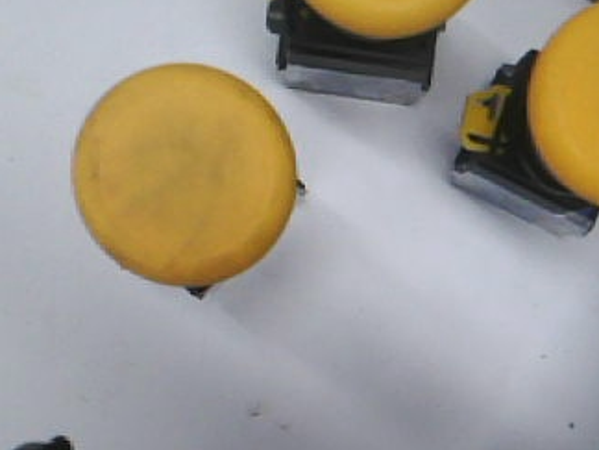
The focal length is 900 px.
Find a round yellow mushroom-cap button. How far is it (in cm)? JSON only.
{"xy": [185, 175], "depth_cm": 15.4}
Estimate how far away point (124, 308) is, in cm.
22.6
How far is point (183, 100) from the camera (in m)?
0.154
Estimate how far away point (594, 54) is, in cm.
16.0
